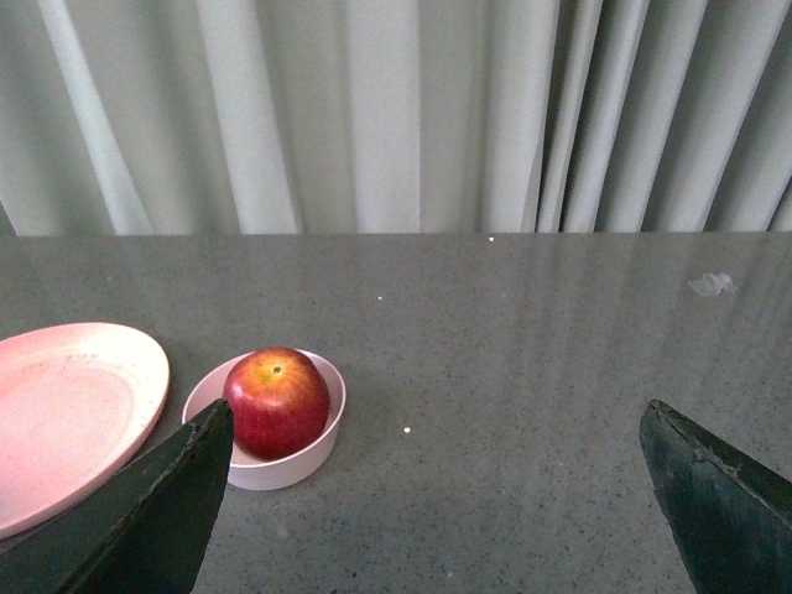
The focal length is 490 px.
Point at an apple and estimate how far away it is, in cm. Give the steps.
Pixel: (276, 392)
Edge pixels: (264, 348), (291, 453)
Size in the image = √((291 - 264)² + (453 - 348)²) = 108 px
Real size ≈ 7.9 cm
Distance from the camera = focal length · real size / size in the image = 490 · 7.9 / 108 = 35.8 cm
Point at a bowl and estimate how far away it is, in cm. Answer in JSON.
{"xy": [251, 473], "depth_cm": 33.9}
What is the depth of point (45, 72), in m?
0.616
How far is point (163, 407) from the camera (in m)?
0.424
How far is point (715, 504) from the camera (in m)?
0.079
